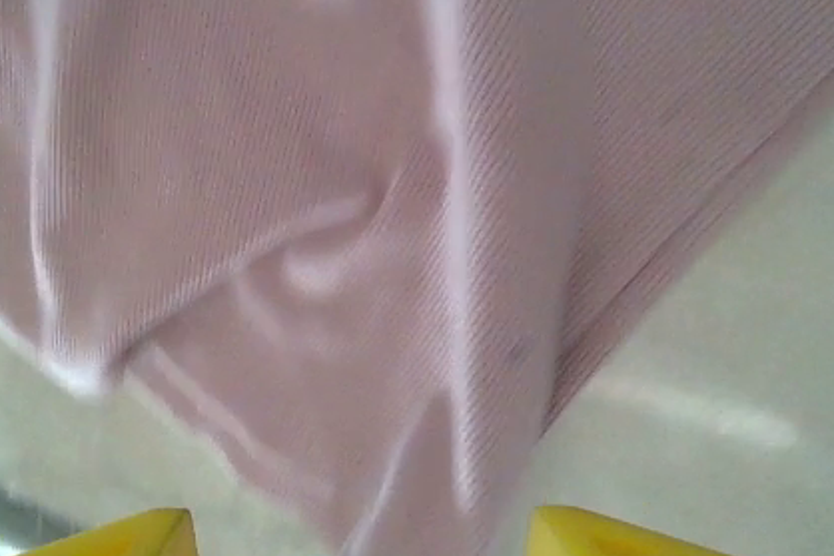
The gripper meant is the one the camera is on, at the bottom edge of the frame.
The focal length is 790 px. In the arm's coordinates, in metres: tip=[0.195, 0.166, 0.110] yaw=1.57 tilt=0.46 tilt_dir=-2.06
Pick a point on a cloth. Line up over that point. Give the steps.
Cloth: pixel (318, 172)
Going straight down, the gripper lands at: (531, 300)
Gap right in the picture ≈ -0.055 m
Gap up in the picture ≈ 0.028 m
Picture right, in the arm's axes = (cos(yaw), sin(yaw)) = (cos(1.57), sin(1.57)) = (0.001, 1.000)
Picture up, in the arm's axes = (-sin(yaw), cos(yaw)) = (-1.000, 0.001)
Move = gap right × picture right + gap up × picture up = -0.055 × (0.001, 1.000) + 0.028 × (-1.000, 0.001) = (-0.028, -0.055) m
Target = tip + move = (0.195, 0.166) + (-0.028, -0.055) = (0.167, 0.111) m
Length of the move = √((-0.028)² + (-0.055)²) = 0.062 m
Lined up before the move (within 0.02 m)? 0.062 ≥ 0.02, so no
